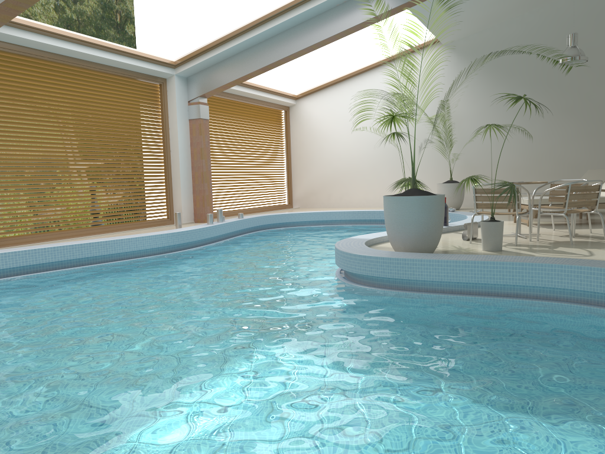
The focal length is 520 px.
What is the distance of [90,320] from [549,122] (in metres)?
11.6

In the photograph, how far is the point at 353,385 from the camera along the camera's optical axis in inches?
111

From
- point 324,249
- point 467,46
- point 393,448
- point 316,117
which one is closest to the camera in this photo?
point 393,448

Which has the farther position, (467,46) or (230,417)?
(467,46)

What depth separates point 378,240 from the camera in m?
6.75

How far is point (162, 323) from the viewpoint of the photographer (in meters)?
4.20

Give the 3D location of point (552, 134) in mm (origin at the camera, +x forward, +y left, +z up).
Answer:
(12454, -5933, 2198)

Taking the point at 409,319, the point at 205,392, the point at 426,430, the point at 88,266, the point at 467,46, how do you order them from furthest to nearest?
the point at 467,46 > the point at 88,266 > the point at 409,319 > the point at 205,392 > the point at 426,430

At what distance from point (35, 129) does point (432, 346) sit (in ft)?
24.7

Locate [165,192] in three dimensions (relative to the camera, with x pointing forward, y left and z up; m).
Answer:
(11.14, 2.92, 0.73)

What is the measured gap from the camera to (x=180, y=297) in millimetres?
5157

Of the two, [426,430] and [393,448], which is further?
[426,430]

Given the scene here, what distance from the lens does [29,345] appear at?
3.73 m

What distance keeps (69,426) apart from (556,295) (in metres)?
3.89

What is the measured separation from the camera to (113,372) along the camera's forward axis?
10.3 feet

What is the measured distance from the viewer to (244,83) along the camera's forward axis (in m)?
12.8

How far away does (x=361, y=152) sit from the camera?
14646 millimetres

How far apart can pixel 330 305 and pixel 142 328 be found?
1593 millimetres

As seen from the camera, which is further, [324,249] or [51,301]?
[324,249]

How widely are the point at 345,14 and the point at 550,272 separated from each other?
21.5ft

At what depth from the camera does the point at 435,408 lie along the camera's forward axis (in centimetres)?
251

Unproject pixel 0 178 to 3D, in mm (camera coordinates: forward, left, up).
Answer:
(7916, 4557, 736)

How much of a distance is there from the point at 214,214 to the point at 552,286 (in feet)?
29.3
